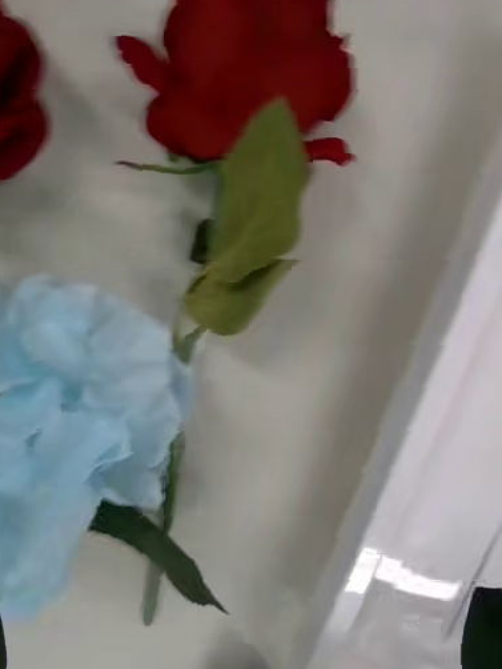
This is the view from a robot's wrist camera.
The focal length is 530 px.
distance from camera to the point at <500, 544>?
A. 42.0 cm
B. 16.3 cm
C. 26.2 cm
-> C. 26.2 cm
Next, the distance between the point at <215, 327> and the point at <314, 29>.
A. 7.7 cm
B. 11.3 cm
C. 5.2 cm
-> B. 11.3 cm
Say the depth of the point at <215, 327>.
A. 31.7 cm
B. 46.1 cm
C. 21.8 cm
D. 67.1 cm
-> C. 21.8 cm
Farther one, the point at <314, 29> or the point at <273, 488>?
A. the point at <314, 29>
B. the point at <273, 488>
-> B. the point at <273, 488>
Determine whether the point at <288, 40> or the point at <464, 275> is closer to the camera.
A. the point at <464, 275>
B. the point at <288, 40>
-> B. the point at <288, 40>
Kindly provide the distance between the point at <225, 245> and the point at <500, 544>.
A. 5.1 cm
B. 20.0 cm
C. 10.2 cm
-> B. 20.0 cm
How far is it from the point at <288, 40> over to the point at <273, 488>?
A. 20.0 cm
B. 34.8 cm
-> A. 20.0 cm
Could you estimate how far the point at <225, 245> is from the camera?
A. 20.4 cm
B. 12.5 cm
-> A. 20.4 cm
